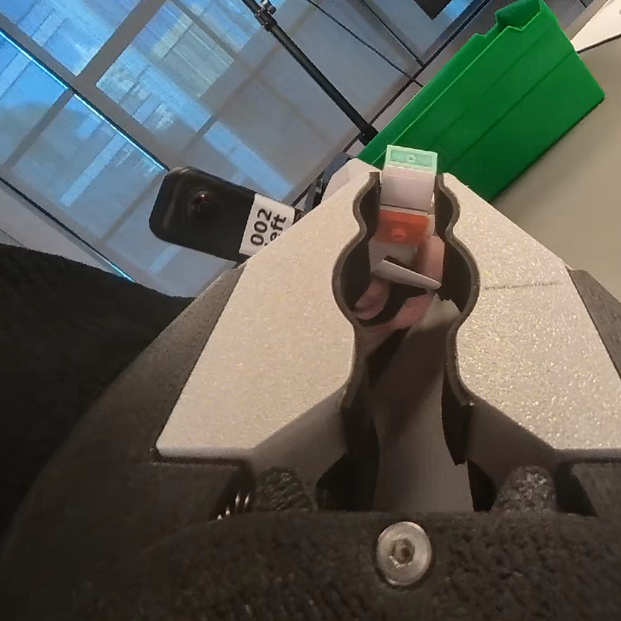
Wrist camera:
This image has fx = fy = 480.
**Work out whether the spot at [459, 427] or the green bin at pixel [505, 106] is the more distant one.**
The green bin at pixel [505, 106]

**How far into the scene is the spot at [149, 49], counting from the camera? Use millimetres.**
~2793mm

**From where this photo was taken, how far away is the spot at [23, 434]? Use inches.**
~10.8in

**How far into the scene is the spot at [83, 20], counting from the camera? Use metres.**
~2.779m

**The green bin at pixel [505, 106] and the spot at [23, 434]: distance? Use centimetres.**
~37.2cm

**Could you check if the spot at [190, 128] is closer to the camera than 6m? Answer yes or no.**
Yes

